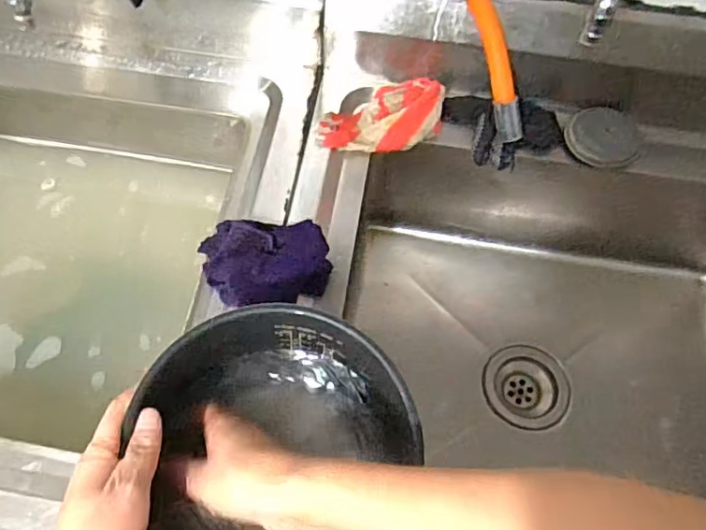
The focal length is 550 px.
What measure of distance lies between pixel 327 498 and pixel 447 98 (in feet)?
1.746

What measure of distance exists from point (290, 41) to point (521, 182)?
350 mm

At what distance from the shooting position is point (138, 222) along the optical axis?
72.7 centimetres

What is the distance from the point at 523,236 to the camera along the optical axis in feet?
2.570

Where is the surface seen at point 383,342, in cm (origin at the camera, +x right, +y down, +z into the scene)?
(4.1, 10.5, 75.0)

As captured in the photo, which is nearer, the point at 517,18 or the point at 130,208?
the point at 517,18

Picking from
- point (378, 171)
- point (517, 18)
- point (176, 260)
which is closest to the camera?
point (517, 18)

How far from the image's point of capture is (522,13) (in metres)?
0.626

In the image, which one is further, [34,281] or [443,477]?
[34,281]

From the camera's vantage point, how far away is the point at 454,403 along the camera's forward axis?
2.338 ft

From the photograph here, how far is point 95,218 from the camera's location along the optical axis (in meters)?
0.722

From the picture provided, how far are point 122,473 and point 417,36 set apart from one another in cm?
55.6

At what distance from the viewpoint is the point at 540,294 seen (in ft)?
2.706

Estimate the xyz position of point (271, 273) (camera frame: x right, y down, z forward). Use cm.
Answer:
(-7.8, 0.8, 52.8)

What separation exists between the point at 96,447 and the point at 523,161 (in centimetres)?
58.5

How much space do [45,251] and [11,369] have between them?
0.160m

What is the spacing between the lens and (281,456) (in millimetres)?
345

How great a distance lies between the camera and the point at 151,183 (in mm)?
761

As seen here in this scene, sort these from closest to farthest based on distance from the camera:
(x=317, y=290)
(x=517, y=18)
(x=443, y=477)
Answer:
1. (x=443, y=477)
2. (x=317, y=290)
3. (x=517, y=18)

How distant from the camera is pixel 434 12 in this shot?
627mm

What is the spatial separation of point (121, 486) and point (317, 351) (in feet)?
0.624

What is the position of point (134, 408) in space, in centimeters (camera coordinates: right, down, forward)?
(-15.1, 9.9, 37.4)

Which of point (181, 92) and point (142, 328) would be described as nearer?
point (142, 328)
